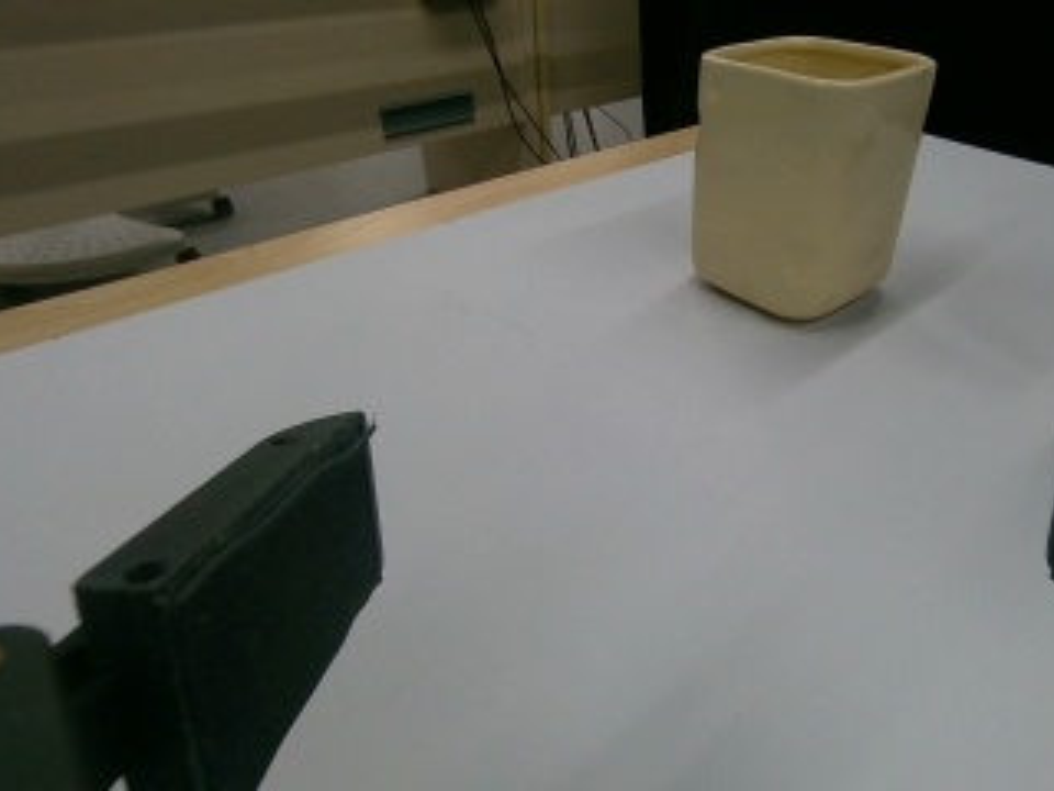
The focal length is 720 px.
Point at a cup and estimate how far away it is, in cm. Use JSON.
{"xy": [811, 163], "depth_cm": 28.3}
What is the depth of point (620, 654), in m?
0.190
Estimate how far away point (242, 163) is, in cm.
126.3
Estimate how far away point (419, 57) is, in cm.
136.5
